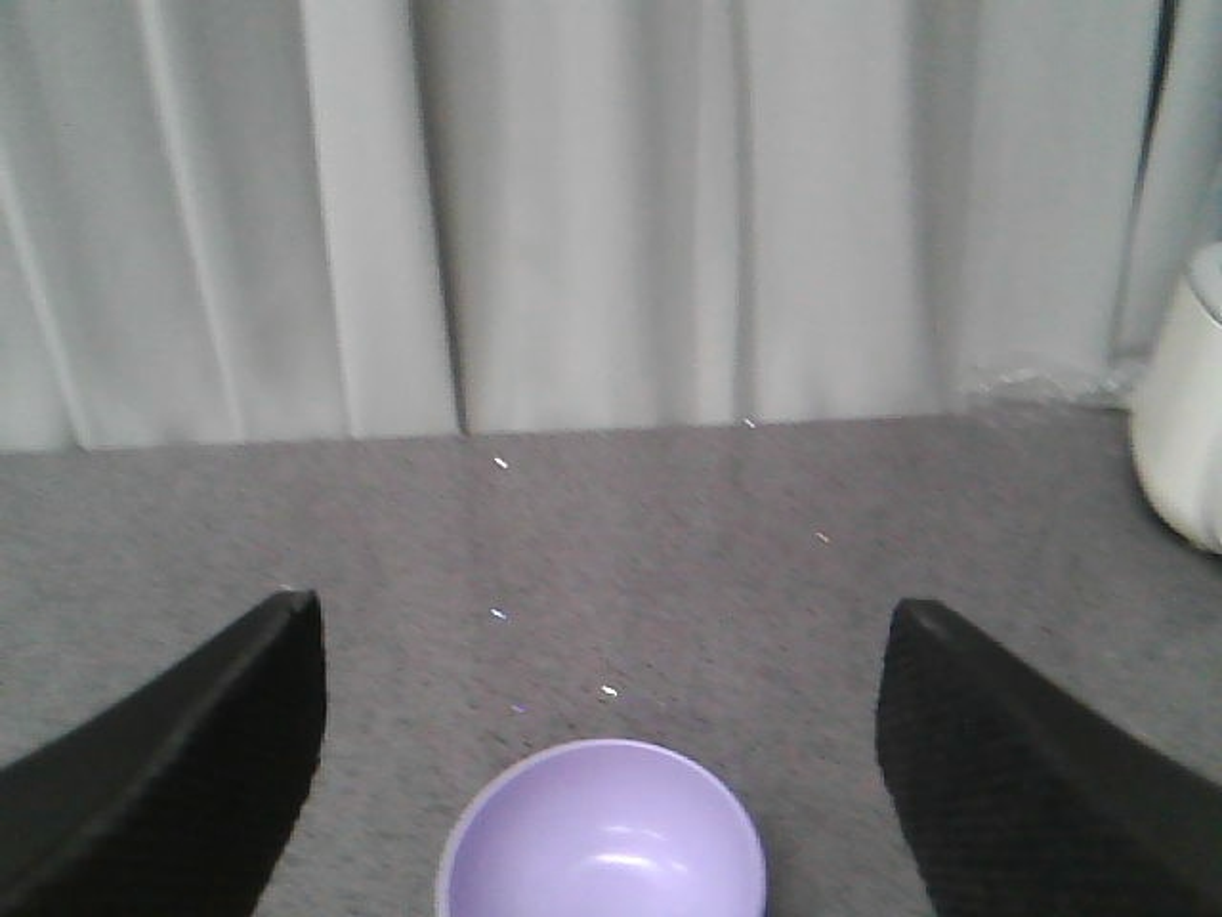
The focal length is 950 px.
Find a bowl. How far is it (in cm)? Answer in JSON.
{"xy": [606, 831], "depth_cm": 45.3}
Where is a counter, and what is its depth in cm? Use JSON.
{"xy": [631, 537], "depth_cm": 68.2}
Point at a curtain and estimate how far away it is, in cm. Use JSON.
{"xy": [575, 191], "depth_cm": 73.5}
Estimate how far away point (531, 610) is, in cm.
61.8
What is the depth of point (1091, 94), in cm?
70.6
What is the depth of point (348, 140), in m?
0.694
